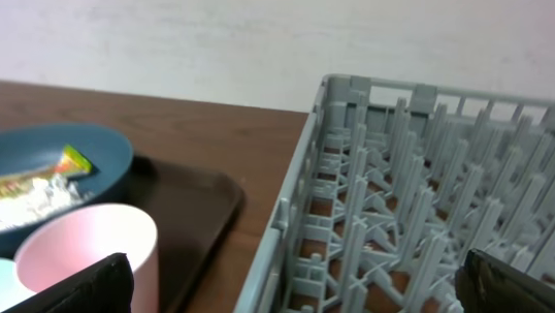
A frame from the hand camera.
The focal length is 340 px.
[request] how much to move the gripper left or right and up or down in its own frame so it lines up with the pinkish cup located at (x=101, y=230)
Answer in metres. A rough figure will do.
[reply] 0.13 m left; 0.07 m down
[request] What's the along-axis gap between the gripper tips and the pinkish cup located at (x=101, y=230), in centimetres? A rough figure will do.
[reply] Approximately 12 cm
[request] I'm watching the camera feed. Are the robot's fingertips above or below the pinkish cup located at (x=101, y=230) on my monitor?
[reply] Below
